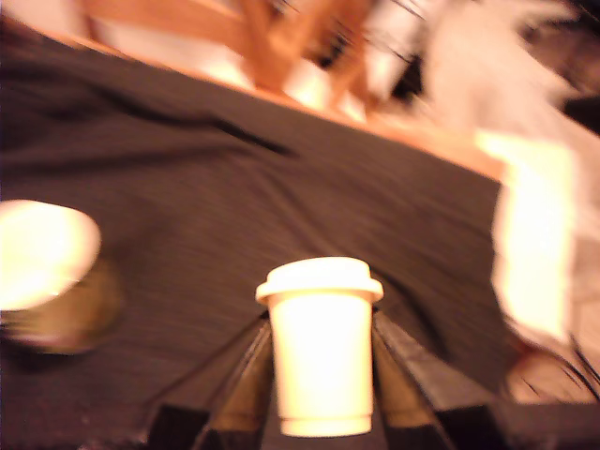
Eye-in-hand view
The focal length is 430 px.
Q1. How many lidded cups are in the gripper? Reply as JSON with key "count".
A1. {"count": 1}

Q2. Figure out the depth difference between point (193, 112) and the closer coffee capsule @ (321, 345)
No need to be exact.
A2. 38 cm behind.

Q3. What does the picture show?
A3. A blurry view of a gripper at a white lidded cup above a dark cloth-covered surface, with a round pale-topped object to the left and wooden furniture in the background.

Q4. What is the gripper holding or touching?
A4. A white cup with a lid

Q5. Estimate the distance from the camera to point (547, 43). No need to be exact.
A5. About 167 cm.

